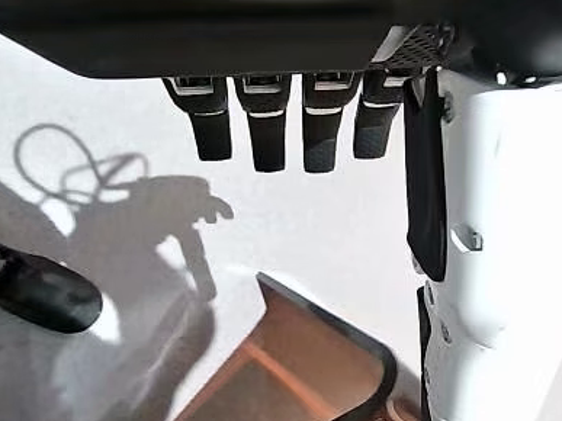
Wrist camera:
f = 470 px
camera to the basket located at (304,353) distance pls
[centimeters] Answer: The camera is 60.2 centimeters from the basket located at (304,353).
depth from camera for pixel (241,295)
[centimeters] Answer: Its depth is about 58.3 centimeters.
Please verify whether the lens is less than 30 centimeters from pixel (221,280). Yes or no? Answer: no
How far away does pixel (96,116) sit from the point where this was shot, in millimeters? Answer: It's 547 millimeters away.
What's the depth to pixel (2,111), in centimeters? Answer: Roughly 51.2 centimeters from the viewpoint.
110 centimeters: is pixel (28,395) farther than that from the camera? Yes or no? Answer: no
